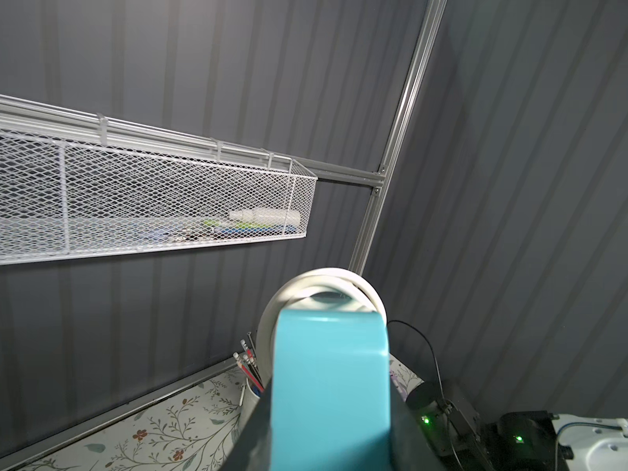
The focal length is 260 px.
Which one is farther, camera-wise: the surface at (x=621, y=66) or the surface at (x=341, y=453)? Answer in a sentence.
When the surface at (x=621, y=66) and the surface at (x=341, y=453) are compared by camera distance, the farther is the surface at (x=621, y=66).
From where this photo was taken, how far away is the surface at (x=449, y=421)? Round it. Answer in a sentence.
The distance between the camera and the surface at (x=449, y=421) comes out to 0.30 meters.
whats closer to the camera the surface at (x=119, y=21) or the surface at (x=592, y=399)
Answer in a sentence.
Of the surface at (x=119, y=21) and the surface at (x=592, y=399), the one in front from the camera's view is the surface at (x=119, y=21).
